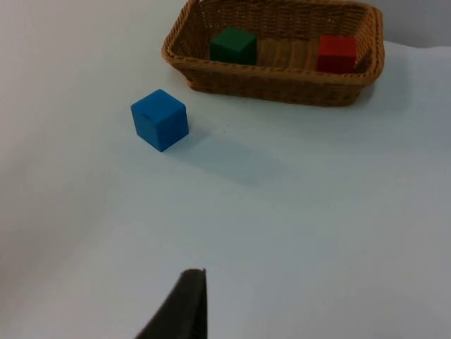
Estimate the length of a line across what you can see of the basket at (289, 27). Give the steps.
True size ≈ 29.2 cm
Edges: (162, 52), (383, 52)
Apparent size = 383 - 162 = 221 px
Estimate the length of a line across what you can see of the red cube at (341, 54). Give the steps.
True size ≈ 4.7 cm
Edges: (318, 52), (355, 56)
Apparent size = √((355 - 318)² + (56 - 52)²) = 37 px
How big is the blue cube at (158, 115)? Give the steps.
True size ≈ 6.7 cm
Edges: (146, 97), (175, 142)
Apparent size = √((175 - 146)² + (142 - 97)²) = 54 px
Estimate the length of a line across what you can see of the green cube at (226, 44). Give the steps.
True size ≈ 6.6 cm
Edges: (210, 43), (256, 47)
Apparent size = √((256 - 210)² + (47 - 43)²) = 46 px
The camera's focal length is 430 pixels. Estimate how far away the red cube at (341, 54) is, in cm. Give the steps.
Distance from the camera = focal length · true size / apparent size = 430 · 4.7 / 37 = 54.6 cm
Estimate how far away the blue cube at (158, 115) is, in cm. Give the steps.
Distance from the camera = focal length · true size / apparent size = 430 · 6.7 / 54 = 53.4 cm
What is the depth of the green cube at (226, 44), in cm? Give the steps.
Distance from the camera = focal length · true size / apparent size = 430 · 6.6 / 46 = 61.7 cm
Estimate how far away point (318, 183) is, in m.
0.51
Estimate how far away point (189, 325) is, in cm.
8.7
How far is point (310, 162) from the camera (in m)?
0.53
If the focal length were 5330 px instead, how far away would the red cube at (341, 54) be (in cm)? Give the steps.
Distance from the camera = focal length · true size / apparent size = 5330 · 4.7 / 37 = 677.1 cm
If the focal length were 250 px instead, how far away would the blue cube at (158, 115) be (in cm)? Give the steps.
Distance from the camera = focal length · true size / apparent size = 250 · 6.7 / 54 = 31.0 cm
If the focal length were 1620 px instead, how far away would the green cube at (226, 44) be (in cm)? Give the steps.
Distance from the camera = focal length · true size / apparent size = 1620 · 6.6 / 46 = 232.4 cm
